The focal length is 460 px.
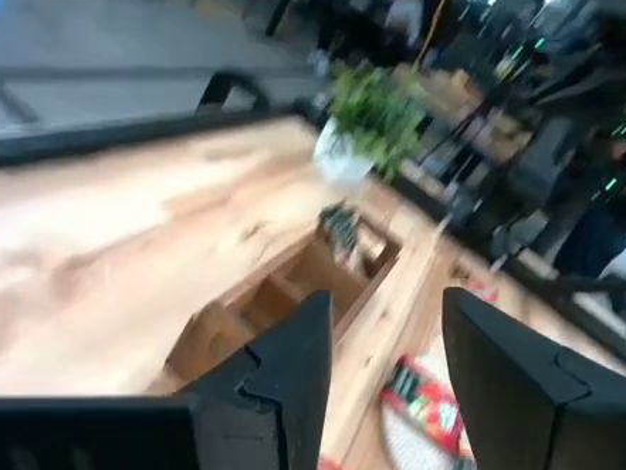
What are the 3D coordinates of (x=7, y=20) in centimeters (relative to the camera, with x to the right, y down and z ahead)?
(-150.7, -106.5, 238.5)

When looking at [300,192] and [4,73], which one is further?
[4,73]

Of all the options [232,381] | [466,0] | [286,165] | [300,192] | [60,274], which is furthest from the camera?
[466,0]

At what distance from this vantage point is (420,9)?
139.20 inches

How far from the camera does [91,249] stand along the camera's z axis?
34.7 cm

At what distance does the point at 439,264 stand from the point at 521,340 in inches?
22.69

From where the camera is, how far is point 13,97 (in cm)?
192.9

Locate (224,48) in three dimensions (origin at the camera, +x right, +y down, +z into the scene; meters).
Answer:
(-0.684, -1.466, 3.673)

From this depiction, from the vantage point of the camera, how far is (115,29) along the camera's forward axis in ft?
9.795

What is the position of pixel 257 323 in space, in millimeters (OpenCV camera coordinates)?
(-42, 68, 362)

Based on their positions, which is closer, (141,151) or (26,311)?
(26,311)

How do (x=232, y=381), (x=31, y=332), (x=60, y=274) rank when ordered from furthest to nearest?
(x=60, y=274) → (x=31, y=332) → (x=232, y=381)

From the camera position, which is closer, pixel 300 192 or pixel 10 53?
pixel 300 192

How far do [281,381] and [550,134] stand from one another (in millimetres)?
694

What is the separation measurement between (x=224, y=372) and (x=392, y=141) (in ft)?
1.910

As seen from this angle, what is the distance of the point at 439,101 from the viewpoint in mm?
1954

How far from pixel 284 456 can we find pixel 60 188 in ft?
1.239

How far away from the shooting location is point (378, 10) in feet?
12.149

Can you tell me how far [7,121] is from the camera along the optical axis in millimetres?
1799

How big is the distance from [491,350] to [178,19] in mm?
4063

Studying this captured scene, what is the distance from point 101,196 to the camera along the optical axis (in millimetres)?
396

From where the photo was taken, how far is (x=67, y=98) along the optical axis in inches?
83.01

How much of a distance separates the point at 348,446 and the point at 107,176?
302 mm
